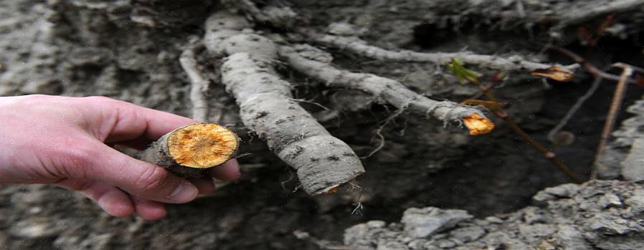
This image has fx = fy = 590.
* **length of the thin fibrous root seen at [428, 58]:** 20 centimetres
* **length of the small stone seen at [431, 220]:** 5 centimetres
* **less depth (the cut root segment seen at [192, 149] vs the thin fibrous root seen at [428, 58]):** the cut root segment
